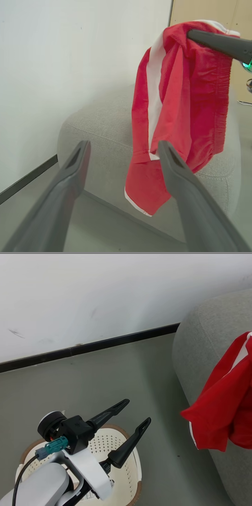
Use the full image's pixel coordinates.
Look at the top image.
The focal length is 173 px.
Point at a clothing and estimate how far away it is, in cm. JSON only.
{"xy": [183, 104], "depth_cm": 20.3}
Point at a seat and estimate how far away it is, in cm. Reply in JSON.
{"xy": [100, 122], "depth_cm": 50.0}
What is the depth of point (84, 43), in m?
0.76
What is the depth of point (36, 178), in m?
0.73
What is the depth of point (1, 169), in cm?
58.7
